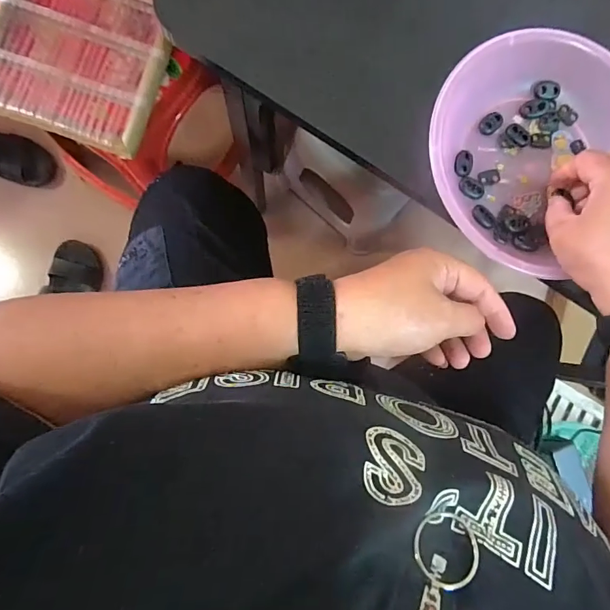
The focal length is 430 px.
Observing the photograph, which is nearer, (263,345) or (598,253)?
(263,345)

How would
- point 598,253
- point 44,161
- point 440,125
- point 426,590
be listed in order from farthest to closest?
point 44,161, point 440,125, point 598,253, point 426,590

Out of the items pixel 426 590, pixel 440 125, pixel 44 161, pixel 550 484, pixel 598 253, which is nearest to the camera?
pixel 426 590

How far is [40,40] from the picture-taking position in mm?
613

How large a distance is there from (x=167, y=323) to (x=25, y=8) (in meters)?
0.617

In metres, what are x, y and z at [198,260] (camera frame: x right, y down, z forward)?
(-0.125, -0.054, 0.528)

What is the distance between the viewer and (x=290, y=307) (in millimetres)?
244

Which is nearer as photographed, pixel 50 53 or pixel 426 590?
pixel 426 590

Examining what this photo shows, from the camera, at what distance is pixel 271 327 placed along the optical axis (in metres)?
0.244

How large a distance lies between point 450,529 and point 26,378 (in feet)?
0.762

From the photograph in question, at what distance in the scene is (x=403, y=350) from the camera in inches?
9.77

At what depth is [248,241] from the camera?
630 mm

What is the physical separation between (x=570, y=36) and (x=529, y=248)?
168mm

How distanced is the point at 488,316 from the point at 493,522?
13.7 centimetres

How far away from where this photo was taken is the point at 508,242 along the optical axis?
339 millimetres

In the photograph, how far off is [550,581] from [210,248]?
1.543 feet

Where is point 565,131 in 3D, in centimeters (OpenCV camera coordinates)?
(22.7, -15.1, 35.5)

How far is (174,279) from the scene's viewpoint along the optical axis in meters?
0.506

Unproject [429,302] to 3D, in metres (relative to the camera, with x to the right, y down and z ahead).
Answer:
(0.072, -0.002, 0.241)

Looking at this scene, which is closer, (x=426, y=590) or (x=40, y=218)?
(x=426, y=590)

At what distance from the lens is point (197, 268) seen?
524mm

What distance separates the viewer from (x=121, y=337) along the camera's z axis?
0.238 meters
